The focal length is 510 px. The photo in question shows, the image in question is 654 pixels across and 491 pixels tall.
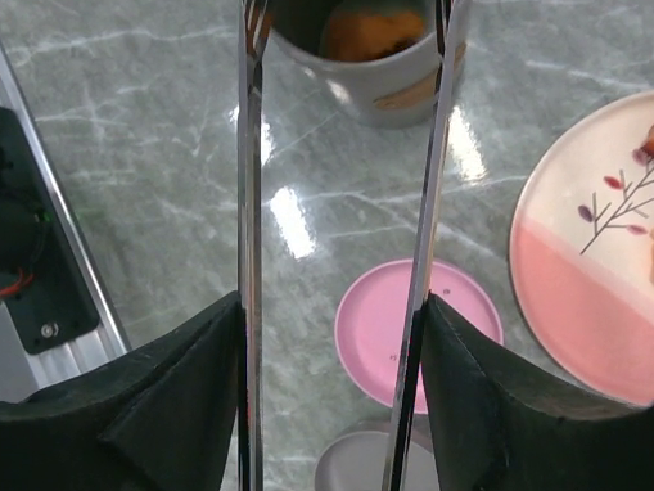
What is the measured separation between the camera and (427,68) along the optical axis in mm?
238

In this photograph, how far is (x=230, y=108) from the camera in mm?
388

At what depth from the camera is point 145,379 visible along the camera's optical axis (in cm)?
8.5

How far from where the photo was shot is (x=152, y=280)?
1.348 ft

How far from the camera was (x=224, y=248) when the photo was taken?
0.396m

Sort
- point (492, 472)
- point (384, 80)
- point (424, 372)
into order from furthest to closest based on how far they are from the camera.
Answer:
point (384, 80), point (424, 372), point (492, 472)

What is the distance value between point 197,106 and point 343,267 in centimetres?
16.9

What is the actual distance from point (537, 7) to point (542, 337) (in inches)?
8.89

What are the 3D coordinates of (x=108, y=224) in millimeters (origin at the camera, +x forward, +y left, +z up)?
(417, 177, 17)

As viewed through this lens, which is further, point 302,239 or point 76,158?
point 76,158

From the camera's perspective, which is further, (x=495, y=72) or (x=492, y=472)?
(x=495, y=72)

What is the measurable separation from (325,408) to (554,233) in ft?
0.688

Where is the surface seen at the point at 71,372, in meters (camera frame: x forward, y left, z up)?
(0.430, 0.213, -0.105)

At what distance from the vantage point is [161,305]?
0.411 m

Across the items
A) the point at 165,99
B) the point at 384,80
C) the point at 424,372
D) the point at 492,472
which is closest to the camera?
the point at 492,472

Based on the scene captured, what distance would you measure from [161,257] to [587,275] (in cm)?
31.7

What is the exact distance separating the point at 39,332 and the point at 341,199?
274 millimetres

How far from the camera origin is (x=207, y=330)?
0.111 m

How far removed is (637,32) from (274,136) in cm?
26.1

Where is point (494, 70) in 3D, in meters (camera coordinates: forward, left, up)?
(0.345, -0.117, 0.122)

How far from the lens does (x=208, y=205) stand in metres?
0.396

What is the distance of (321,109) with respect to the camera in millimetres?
373

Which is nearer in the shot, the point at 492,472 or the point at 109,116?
the point at 492,472
